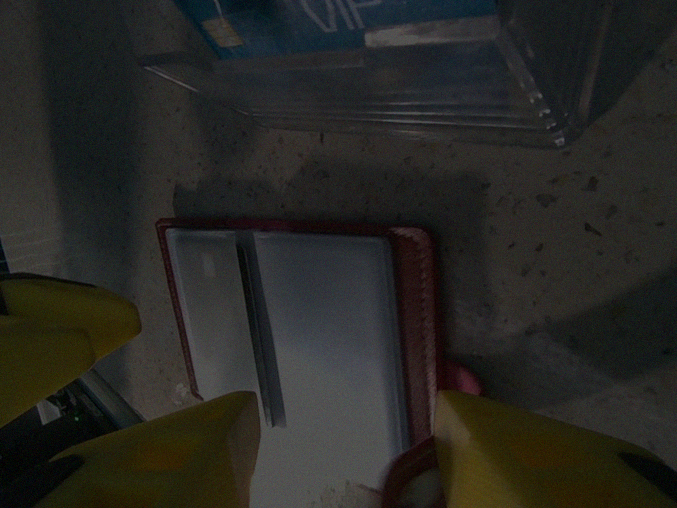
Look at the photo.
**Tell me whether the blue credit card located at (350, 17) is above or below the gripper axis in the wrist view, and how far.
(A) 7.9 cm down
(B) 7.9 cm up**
B

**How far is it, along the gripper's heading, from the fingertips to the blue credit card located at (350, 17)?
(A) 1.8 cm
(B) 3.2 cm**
B

